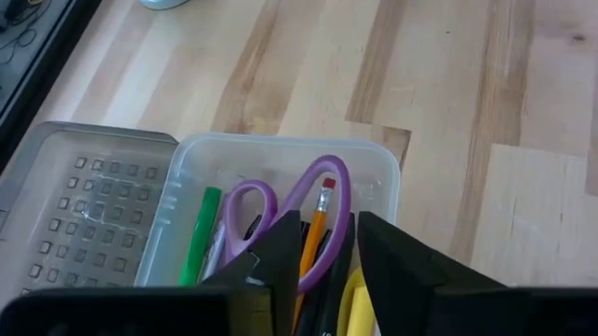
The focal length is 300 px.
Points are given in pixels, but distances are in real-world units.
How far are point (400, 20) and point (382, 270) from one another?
0.20m

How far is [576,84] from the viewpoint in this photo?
0.17 m

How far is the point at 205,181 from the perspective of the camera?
0.659 feet

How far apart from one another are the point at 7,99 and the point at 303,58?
0.30 m

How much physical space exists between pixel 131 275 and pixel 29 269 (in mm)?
89

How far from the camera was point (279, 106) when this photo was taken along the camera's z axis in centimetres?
22.3

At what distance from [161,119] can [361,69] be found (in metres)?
0.17

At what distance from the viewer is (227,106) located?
0.24 meters

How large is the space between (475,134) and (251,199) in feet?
0.46

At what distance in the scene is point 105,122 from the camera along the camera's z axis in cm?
27.1

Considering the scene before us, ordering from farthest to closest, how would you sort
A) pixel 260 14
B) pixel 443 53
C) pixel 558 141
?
pixel 260 14
pixel 443 53
pixel 558 141

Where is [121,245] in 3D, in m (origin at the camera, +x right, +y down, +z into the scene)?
(-0.129, 0.053, 0.214)

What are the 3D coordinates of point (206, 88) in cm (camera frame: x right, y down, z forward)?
(-7.8, -6.8, 24.9)

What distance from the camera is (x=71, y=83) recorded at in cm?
30.5

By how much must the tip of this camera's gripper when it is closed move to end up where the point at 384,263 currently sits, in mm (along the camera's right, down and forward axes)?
(11, 5, -31)

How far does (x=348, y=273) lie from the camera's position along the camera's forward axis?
17.2cm

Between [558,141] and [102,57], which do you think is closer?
[558,141]

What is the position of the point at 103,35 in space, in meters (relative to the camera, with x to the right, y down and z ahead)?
(-0.211, -0.144, 0.318)

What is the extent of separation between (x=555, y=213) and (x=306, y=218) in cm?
13.2

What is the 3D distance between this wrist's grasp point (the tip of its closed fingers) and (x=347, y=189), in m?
0.06

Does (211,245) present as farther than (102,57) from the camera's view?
No

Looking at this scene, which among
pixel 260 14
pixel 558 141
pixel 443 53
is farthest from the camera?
pixel 260 14

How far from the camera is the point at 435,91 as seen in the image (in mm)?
193

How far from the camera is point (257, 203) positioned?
0.19 metres

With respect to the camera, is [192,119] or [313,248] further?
[192,119]

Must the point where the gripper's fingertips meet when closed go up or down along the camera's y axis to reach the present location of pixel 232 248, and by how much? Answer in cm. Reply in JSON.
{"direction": "down", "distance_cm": 2.6}

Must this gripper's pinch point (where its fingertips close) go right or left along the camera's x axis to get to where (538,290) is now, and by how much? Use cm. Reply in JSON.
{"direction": "right", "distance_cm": 1.8}
